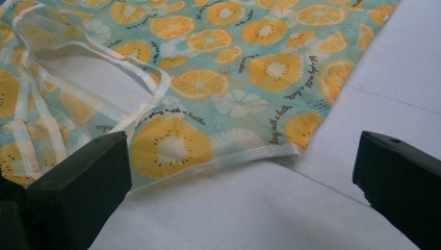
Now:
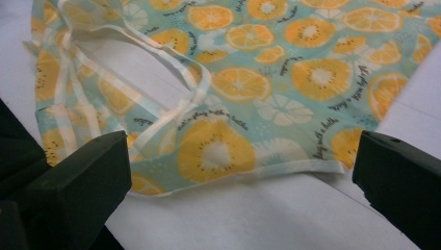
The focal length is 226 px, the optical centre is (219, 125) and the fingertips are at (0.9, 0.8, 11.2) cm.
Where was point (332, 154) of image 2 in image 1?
[286, 138]
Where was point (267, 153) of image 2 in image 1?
[224, 144]
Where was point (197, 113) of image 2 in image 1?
[153, 112]
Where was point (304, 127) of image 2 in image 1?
[259, 116]
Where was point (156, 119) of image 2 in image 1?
[116, 123]
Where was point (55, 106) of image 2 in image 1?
[13, 122]
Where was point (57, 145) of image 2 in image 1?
[14, 158]
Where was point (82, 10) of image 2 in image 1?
[43, 30]
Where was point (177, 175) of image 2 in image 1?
[134, 172]
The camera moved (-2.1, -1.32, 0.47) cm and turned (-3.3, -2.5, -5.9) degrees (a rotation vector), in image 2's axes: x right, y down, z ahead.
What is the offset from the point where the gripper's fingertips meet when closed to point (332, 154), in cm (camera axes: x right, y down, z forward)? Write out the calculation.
In image 1: (286, 138)
Lens distortion: small
Corrected for the turn = (286, 138) rotated by (3.3, 2.5, 5.9) degrees = (296, 132)
Parallax in x = 296 - 332 = -36 px
Pixels from centre = 296 - 219 = 77 px
Depth = (focal length * move right - pixels from centre * move ahead) / parallax = (226 * (-2.1) - 77 * 0.47) / (-36) = (-474.6 - 36.19) / (-36) = -510.79 / (-36) = 14.2 cm
Right of the camera = (x - centre x) * depth / focal length = (332 - 219) * 14.2 / 226 = 7.1 cm
Down from the camera = (y - centre y) * depth / focal length = (154 - 125) * 14.2 / 226 = 1.8 cm
From the fingertips = (right, down, depth) - fingertips = (7.1, 1.8, 14.2) - (0.9, 0.8, 11.2) = (6.2, 1.0, 3.0) cm
Would the fingertips close on that exact spot? no
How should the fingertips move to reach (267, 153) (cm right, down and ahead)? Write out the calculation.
In image 1: (224, 144)
Lens distortion: small
Corrected for the turn = (224, 144) rotated by (3.3, 2.5, 5.9) degrees = (233, 132)
Parallax in x = 233 - 267 = -34 px
Pixels from centre = 233 - 219 = 14 px
Depth = (focal length * move right - pixels from centre * move ahead) / parallax = (226 * (-2.1) - 14 * 0.47) / (-34) = (-474.6 - 6.58) / (-34) = -481.18 / (-34) = 14.2 cm
Right of the camera = (x - centre x) * depth / focal length = (267 - 219) * 14.2 / 226 = 3.0 cm
Down from the camera = (y - centre y) * depth / focal length = (153 - 125) * 14.2 / 226 = 1.8 cm
From the fingertips = (right, down, depth) - fingertips = (3.0, 1.8, 14.2) - (0.9, 0.8, 11.2) = (2.1, 1.0, 3.0) cm
Would the fingertips close on that exact spot? no
